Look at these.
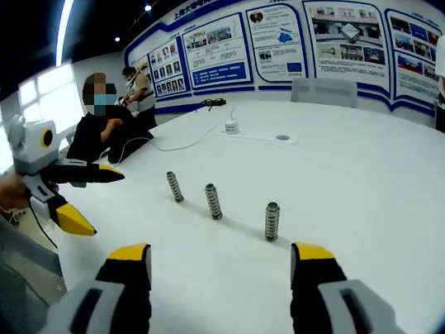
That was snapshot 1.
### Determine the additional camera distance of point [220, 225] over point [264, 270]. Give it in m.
0.07 meters

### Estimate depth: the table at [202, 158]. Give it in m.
0.44 meters

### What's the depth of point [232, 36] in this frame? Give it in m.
1.91 meters

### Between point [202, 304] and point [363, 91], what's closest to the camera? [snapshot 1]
point [202, 304]

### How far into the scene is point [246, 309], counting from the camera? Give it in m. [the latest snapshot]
0.13 meters

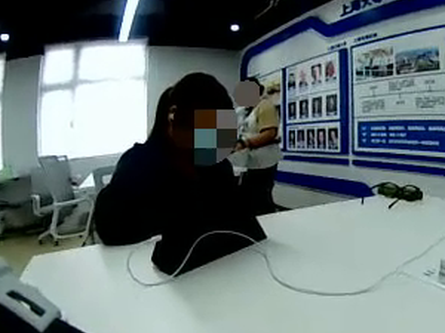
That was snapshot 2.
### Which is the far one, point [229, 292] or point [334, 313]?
point [229, 292]

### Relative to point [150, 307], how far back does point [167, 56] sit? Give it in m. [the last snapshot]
4.25 meters

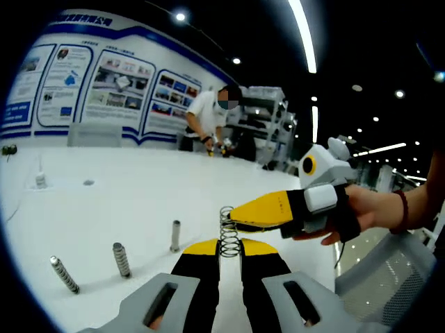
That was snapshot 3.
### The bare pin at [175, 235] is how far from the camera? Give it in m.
0.19 meters

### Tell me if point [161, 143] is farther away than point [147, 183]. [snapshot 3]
yep

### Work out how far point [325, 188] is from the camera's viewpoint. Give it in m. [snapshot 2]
3.22 meters

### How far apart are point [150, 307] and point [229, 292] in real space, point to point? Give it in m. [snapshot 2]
0.11 meters

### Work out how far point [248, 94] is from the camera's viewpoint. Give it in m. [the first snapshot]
2.31 meters

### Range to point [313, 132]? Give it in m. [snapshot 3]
4.83 meters

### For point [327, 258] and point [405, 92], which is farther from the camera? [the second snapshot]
point [405, 92]

